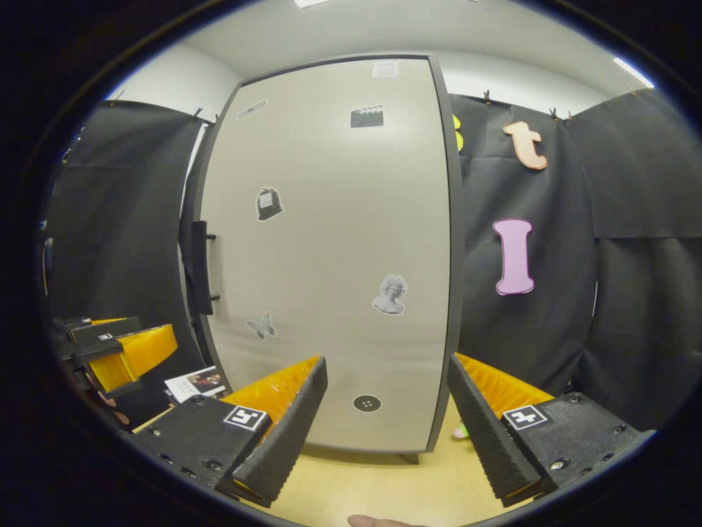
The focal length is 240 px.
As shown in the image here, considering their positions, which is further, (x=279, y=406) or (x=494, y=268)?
(x=494, y=268)

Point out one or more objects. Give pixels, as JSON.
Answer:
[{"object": "wooden table", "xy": [383, 490]}]

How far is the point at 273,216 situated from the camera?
297 millimetres

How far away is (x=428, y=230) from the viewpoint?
10.55 inches

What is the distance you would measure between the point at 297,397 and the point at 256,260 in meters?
0.250

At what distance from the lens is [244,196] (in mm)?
304

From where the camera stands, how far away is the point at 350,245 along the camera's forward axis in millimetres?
282

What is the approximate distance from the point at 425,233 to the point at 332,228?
0.114 m

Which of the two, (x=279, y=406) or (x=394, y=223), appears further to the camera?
(x=394, y=223)

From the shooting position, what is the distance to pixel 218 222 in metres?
0.318

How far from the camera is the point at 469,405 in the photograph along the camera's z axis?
8.3 cm

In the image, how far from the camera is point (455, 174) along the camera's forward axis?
0.258 meters

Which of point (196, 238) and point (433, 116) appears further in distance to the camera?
point (196, 238)

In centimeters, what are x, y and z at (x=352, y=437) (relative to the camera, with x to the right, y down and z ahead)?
(-1.4, 36.4, 32.2)

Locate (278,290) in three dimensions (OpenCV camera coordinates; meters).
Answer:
(-0.098, 0.040, 0.304)

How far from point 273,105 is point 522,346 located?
1.155 meters

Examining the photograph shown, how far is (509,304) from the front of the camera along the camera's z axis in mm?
726

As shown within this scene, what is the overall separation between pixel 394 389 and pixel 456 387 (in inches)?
8.94
